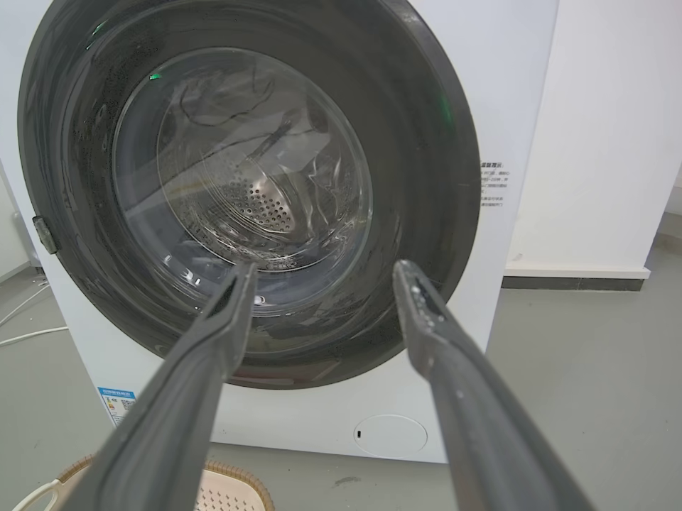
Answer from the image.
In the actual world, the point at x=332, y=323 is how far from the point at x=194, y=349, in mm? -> 339 mm
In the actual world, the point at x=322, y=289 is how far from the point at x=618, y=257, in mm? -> 772 mm
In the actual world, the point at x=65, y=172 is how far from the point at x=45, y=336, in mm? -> 841 mm
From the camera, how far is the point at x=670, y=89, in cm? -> 66.6 cm
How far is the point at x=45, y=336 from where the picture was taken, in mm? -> 932 mm
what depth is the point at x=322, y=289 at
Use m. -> 0.427 m
